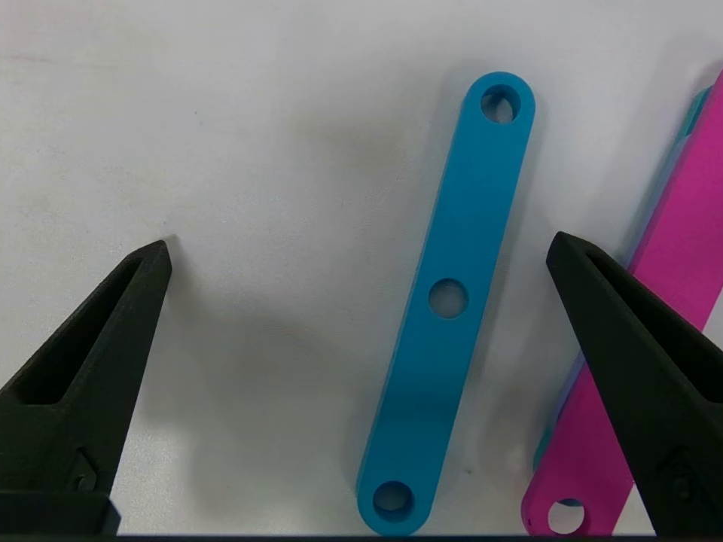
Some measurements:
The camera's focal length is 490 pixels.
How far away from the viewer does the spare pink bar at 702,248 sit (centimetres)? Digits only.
12
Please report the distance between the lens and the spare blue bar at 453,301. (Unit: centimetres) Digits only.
13
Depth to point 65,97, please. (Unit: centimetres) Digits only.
13
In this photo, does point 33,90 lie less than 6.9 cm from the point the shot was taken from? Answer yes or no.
No
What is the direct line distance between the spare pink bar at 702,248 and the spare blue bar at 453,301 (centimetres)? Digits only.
6
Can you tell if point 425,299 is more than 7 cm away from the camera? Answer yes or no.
Yes
